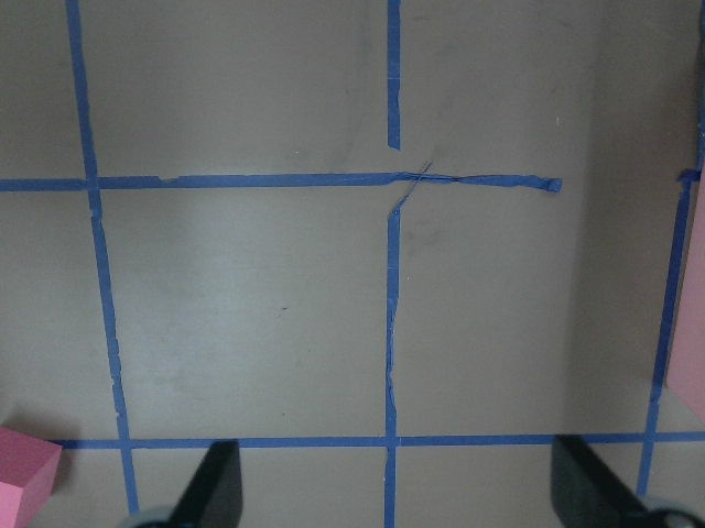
[INFO] d_depth(pixel column 138, row 413, pixel column 227, row 85): 6.5 cm
[INFO] depth reading for pixel column 71, row 23: 38.4 cm
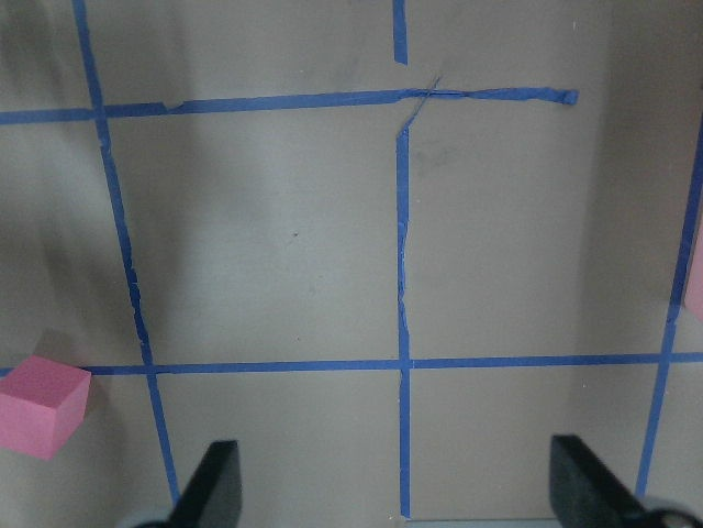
[INFO] depth reading for pixel column 543, row 63: 38.5 cm
